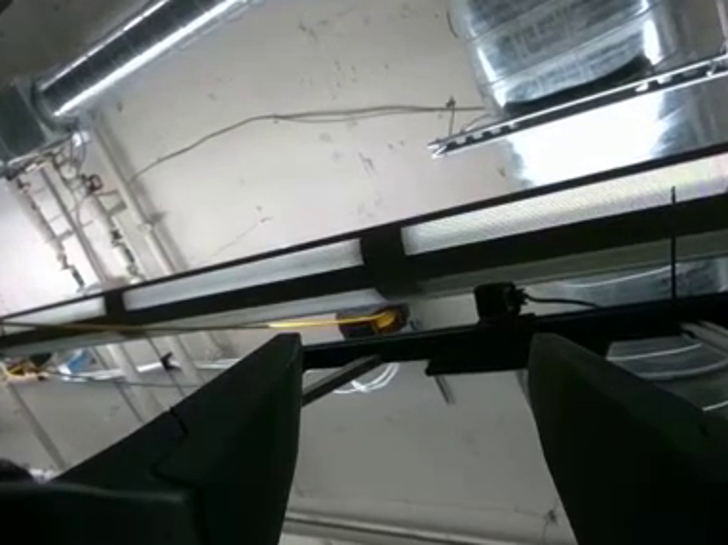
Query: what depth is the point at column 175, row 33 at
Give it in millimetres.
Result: 551 mm
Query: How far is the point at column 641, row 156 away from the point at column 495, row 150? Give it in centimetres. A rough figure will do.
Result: 13 cm
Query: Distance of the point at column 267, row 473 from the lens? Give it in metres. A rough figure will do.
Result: 0.08 m
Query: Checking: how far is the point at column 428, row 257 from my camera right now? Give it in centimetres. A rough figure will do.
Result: 50 cm
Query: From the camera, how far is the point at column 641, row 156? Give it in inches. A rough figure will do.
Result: 18 in
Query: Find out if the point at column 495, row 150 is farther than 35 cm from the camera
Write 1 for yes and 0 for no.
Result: 1
